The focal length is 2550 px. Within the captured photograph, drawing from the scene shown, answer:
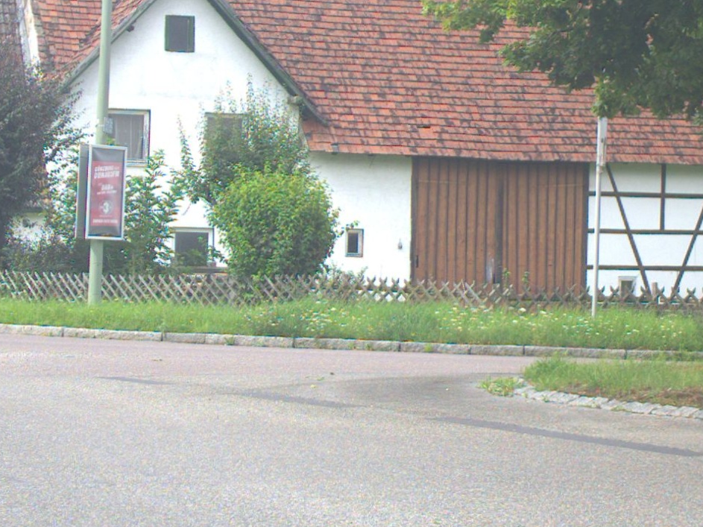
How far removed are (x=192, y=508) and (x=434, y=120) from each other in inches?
1816

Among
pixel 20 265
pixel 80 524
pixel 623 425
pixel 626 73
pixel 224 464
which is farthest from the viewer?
pixel 20 265

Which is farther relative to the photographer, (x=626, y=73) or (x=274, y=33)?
(x=274, y=33)

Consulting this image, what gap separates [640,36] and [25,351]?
8.05 metres

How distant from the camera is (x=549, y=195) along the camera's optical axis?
2342 inches

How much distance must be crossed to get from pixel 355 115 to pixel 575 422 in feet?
131

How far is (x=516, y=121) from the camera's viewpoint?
59283 millimetres

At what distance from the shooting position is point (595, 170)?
59.8 m

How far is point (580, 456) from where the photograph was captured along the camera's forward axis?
620 inches

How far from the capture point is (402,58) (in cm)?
5988

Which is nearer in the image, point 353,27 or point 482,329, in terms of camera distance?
point 482,329

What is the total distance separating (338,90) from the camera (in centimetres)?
5851

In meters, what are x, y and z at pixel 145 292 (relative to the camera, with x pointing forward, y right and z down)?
(39.28, -3.17, 0.44)

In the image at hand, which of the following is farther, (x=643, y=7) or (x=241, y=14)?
(x=241, y=14)

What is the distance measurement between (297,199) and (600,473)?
2355 centimetres

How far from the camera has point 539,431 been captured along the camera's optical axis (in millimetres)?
17483

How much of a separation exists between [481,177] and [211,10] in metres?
7.42

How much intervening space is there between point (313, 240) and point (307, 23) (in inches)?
891

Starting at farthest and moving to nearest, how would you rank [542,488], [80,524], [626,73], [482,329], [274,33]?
[274,33] → [482,329] → [626,73] → [542,488] → [80,524]

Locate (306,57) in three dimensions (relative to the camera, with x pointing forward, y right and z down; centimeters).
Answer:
(5708, -100, -456)

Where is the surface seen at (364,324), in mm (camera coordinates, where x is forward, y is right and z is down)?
(30708, 154, 724)

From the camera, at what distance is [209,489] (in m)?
13.7

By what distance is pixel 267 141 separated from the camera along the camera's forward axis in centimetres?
4615
